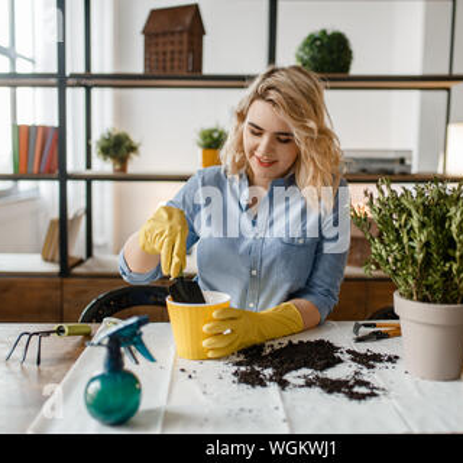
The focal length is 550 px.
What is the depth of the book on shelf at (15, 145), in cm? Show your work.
Opposite edges: (15, 124), (15, 173)
True span ~ 22.2 cm
Span in the image = 173 - 124 = 49 px
Distance from the camera = focal length * true span / span in the image = 550 * 22.2 / 49 = 249.2 cm
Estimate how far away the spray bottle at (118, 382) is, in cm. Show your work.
Opposite edges: (126, 319), (114, 426)
True span ~ 13.4 cm
Span in the image = sqrt((126 - 114)**2 + (426 - 319)**2) = 108 px
Distance from the camera = focal length * true span / span in the image = 550 * 13.4 / 108 = 68.2 cm
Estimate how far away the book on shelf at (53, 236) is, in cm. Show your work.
Opposite edges: (72, 214), (72, 263)
True span ~ 23.6 cm
Span in the image = 263 - 214 = 49 px
Distance from the camera = focal length * true span / span in the image = 550 * 23.6 / 49 = 264.9 cm
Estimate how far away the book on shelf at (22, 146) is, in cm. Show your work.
Opposite edges: (23, 125), (21, 174)
True span ~ 22.1 cm
Span in the image = sqrt((23 - 21)**2 + (174 - 125)**2) = 49 px
Distance from the camera = focal length * true span / span in the image = 550 * 22.1 / 49 = 248.1 cm
